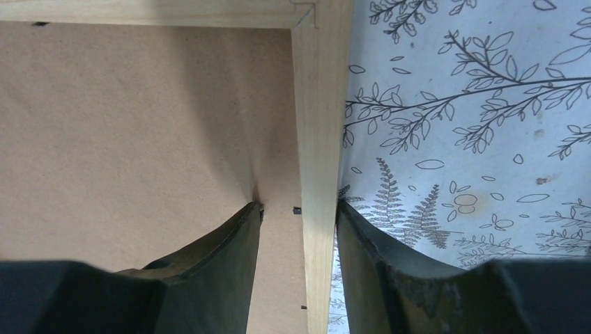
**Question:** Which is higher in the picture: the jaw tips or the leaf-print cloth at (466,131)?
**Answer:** the leaf-print cloth at (466,131)

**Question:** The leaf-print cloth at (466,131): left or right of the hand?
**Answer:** right

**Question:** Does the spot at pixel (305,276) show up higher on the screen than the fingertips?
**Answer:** no

